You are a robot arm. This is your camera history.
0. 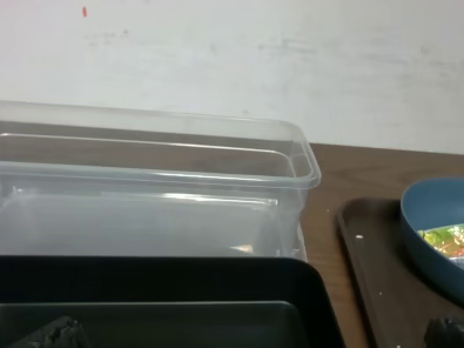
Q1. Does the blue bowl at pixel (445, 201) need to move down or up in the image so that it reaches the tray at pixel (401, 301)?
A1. down

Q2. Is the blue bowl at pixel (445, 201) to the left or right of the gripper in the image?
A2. right

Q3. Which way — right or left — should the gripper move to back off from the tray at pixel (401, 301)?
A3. left

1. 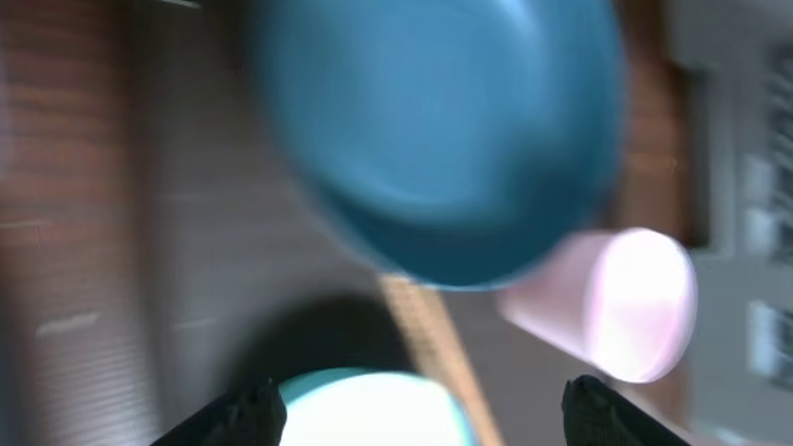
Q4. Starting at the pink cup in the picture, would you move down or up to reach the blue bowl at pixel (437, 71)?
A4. up

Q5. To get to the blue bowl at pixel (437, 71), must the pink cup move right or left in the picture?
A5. left

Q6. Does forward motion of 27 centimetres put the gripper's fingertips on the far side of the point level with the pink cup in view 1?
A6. Yes

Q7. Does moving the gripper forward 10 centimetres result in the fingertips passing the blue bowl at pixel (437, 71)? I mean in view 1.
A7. No

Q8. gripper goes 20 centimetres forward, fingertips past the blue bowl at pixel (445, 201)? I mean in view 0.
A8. No

